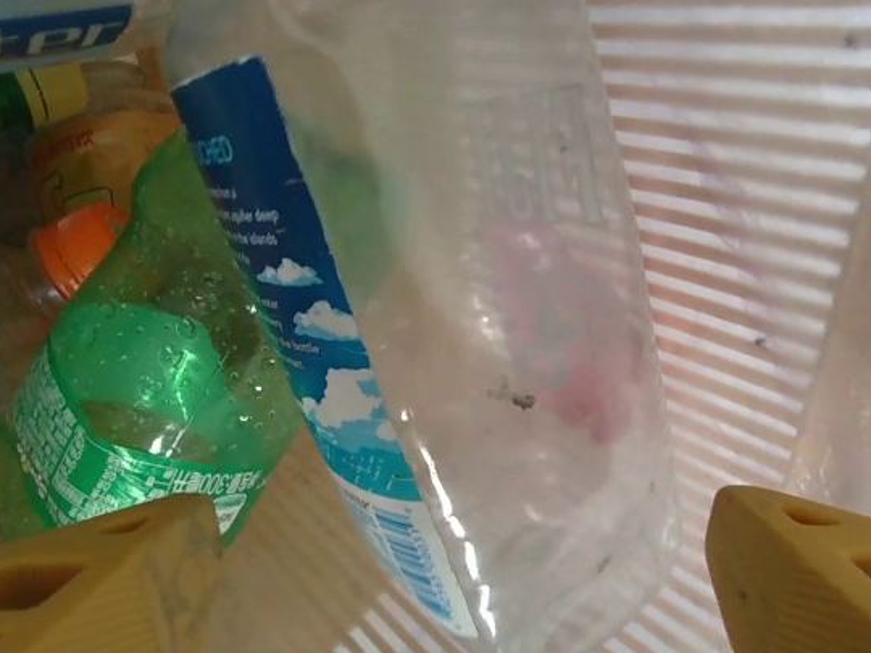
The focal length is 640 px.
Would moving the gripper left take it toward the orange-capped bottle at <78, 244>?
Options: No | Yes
Yes
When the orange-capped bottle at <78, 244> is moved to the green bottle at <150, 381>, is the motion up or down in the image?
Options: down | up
down
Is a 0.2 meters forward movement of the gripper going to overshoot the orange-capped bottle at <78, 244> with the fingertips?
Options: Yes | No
Yes
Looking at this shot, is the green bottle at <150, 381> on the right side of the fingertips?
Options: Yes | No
No
